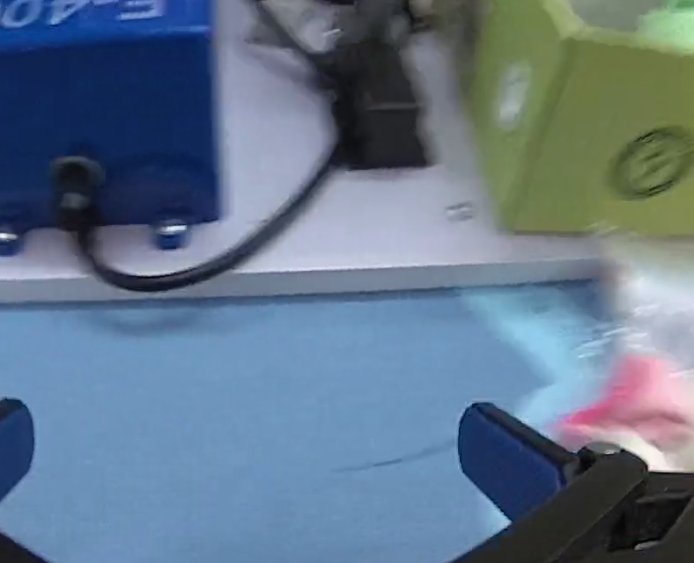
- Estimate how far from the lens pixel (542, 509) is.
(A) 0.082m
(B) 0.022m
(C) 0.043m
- A
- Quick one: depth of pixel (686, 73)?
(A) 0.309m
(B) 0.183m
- B
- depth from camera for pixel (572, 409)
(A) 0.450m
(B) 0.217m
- B
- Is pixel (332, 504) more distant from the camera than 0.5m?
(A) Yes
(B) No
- B
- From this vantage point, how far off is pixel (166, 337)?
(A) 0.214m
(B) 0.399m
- A
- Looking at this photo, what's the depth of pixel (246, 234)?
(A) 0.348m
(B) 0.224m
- B
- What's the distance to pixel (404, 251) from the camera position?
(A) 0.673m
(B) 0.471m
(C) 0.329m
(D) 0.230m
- D
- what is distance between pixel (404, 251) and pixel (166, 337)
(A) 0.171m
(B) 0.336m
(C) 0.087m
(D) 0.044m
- C
